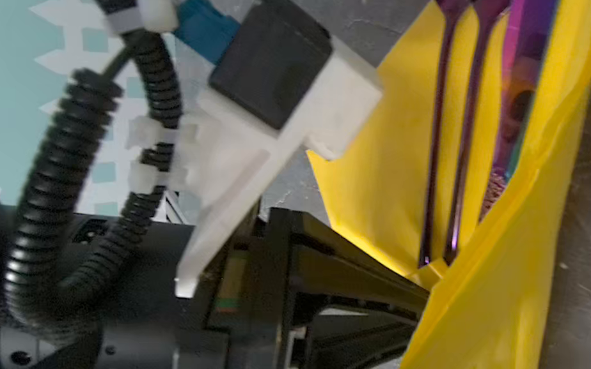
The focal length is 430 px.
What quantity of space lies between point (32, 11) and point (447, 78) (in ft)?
2.052

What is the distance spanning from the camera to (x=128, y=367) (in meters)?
0.162

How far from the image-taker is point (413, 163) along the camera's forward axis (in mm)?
208

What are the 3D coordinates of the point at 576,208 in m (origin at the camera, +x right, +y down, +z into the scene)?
(0.099, 0.008, 0.133)

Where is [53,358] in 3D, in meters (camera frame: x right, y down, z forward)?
(-0.061, 0.043, 0.133)

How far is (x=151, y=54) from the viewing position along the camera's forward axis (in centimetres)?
12.8

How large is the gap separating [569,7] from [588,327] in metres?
0.105

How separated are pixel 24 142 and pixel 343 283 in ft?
2.102

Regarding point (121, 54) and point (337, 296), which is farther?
point (337, 296)

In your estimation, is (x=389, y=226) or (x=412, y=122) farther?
(x=389, y=226)

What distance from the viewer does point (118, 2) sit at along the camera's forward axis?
0.117 m

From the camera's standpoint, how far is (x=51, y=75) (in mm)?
668

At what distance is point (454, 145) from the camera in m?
0.181

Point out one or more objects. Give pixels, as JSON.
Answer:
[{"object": "napkin", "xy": [488, 365]}]

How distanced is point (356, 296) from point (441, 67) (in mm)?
99

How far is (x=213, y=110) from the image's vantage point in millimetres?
134

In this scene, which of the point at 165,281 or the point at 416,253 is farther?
the point at 416,253

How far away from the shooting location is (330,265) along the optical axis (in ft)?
0.549
